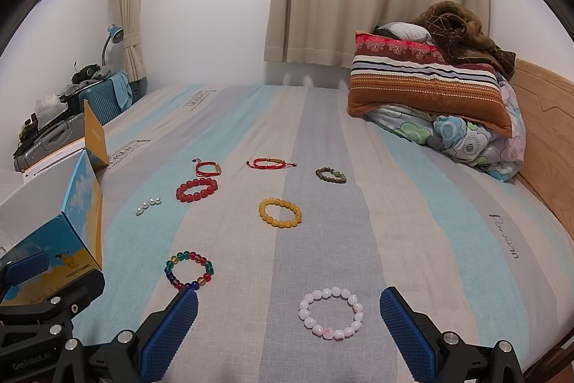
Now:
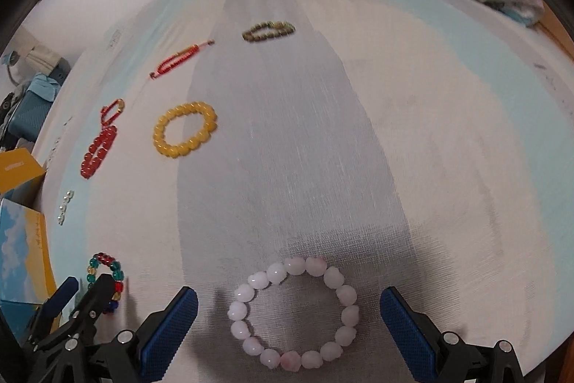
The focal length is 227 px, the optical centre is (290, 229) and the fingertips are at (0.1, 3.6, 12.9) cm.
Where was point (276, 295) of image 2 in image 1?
[323, 303]
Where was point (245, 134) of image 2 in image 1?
[318, 230]
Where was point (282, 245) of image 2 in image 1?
[329, 283]
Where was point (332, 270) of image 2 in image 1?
[353, 296]
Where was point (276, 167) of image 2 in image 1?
[331, 250]
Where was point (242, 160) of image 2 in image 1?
[315, 242]
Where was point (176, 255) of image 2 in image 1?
[267, 273]
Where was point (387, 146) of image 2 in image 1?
[382, 255]
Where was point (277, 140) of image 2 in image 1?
[333, 239]
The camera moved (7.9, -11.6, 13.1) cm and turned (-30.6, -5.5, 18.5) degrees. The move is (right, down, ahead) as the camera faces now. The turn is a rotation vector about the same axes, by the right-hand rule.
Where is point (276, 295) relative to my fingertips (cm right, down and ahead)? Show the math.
In image 1: (323, 303)
Lens distortion: small
Corrected for the turn = (323, 303) rotated by (30.6, 5.5, -18.5) degrees = (347, 163)
Shift in y = 163 − 295 = -132 px
Pixels from centre = 163 − 229 = -66 px
Depth = (focal length × move down − pixels from centre × move ahead) / shift = (227 × (-11.6) − (-66) × 13.1) / (-132) = (-2633.2 − (-864.6)) / (-132) = -1768.6 / (-132) = 13.4 cm
Right of the camera ≈ -0.9 cm
Down from the camera ≈ 4.0 cm
From the fingertips = (right, down, depth) − fingertips = (-0.9, 4.0, 13.4) − (0.1, 3.6, 12.9) = (-1.0, 0.4, 0.5) cm
Between the fingers? yes
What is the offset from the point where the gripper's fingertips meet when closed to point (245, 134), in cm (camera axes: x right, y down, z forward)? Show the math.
In image 1: (318, 230)
Lens distortion: small
Corrected for the turn = (318, 230) rotated by (30.6, 5.5, -18.5) degrees = (324, 81)
Shift in x = 324 − 245 = 79 px
Pixels from centre = 324 − 290 = 34 px
Depth = (focal length × move right − pixels from centre × move ahead) / shift = (227 × 7.9 − 34 × 13.1) / 79 = (1793.3 − 445.4) / 79 = 1347.9 / 79 = 17.1 cm
Right of the camera ≈ -3.6 cm
Down from the camera ≈ -7.7 cm
From the fingertips = (right, down, depth) − fingertips = (-3.6, -7.7, 17.1) − (0.1, 3.6, 12.9) = (-3.7, -11.3, 4.2) cm
Between the fingers? no
